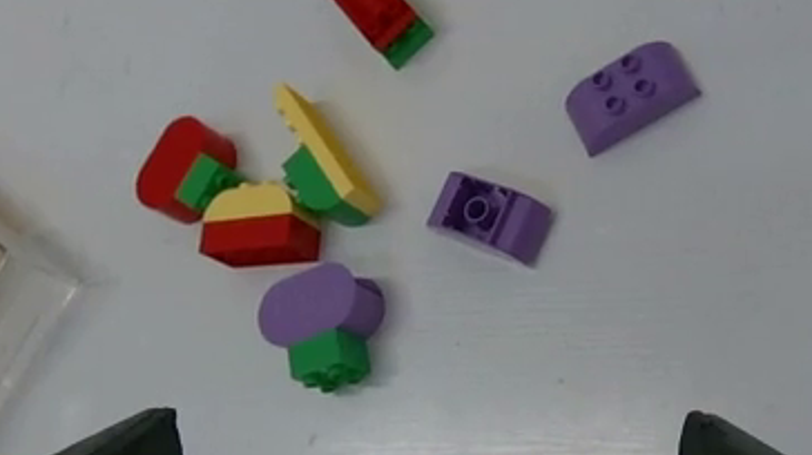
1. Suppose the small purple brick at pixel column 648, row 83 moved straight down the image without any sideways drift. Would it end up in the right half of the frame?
yes
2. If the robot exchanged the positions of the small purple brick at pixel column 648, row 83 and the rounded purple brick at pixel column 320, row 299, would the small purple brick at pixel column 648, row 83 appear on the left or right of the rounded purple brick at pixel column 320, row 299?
left
